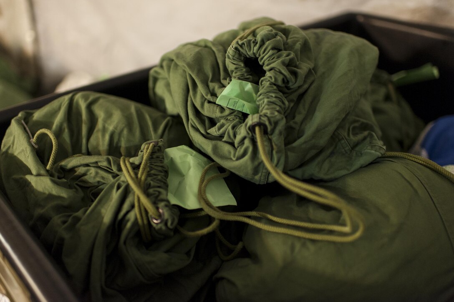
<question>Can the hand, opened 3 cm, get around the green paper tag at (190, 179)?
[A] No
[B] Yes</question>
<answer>A</answer>
